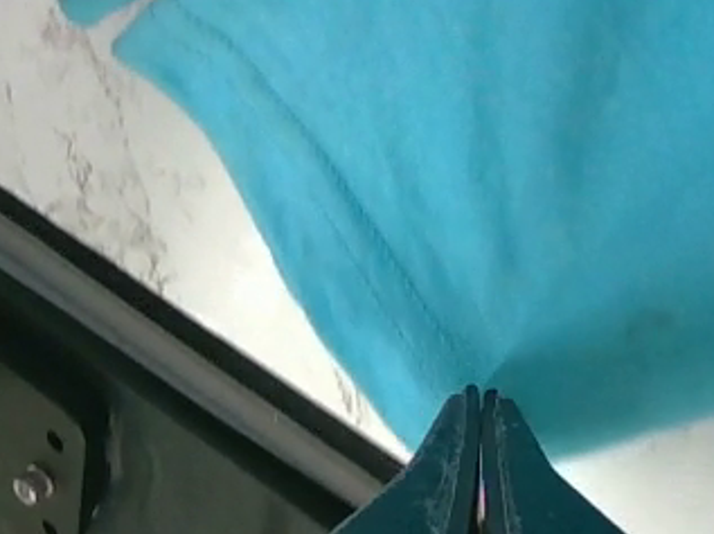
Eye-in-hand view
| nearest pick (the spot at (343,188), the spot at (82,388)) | The spot at (343,188) |
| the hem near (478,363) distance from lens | 15.8 centimeters |
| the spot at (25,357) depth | 24.7 centimeters |
